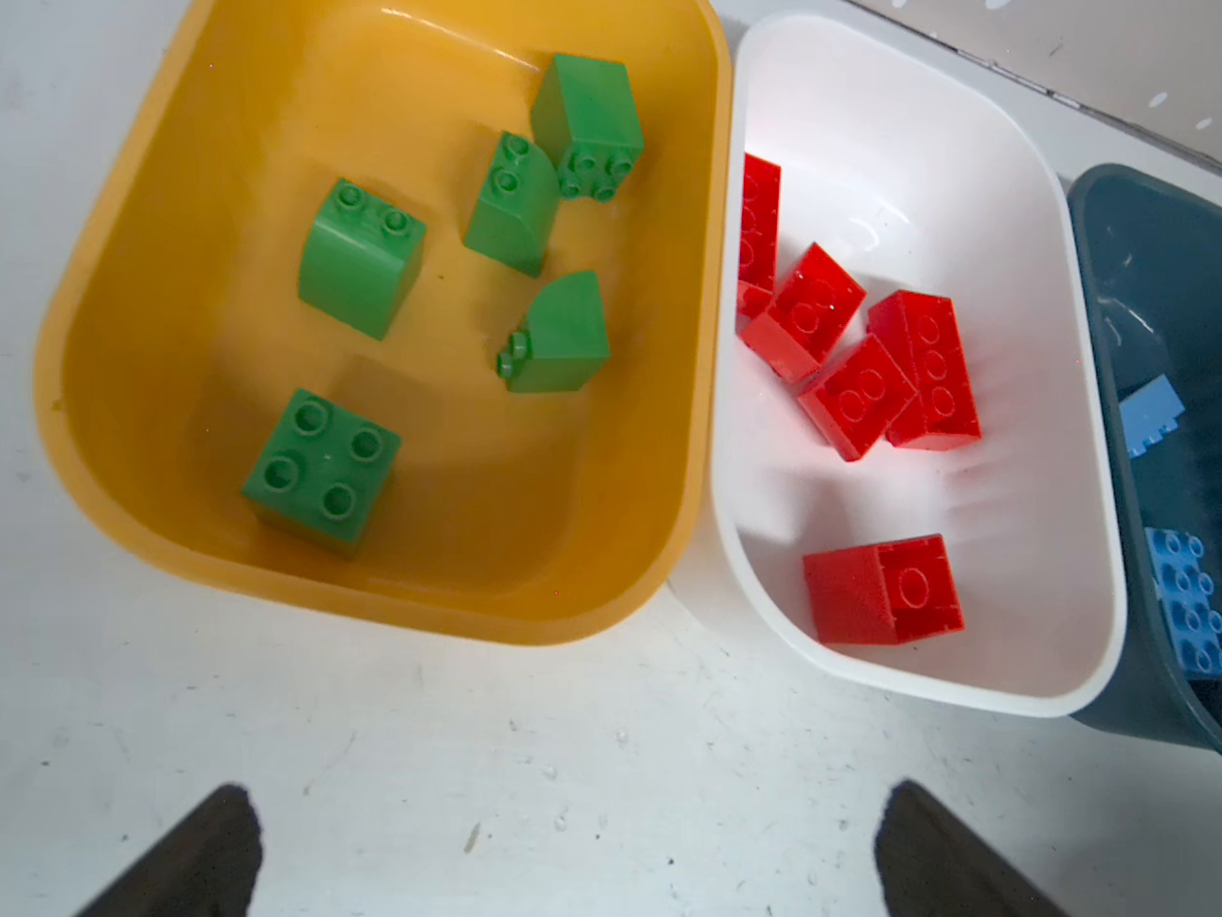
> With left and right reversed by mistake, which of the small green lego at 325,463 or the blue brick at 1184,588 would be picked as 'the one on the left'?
the blue brick
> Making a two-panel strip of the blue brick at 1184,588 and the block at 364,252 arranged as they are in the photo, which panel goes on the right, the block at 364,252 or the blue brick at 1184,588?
the blue brick
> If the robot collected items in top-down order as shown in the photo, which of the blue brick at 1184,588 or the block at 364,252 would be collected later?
the blue brick
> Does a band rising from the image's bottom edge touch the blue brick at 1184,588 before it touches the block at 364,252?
yes
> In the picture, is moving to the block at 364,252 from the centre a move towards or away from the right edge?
away from
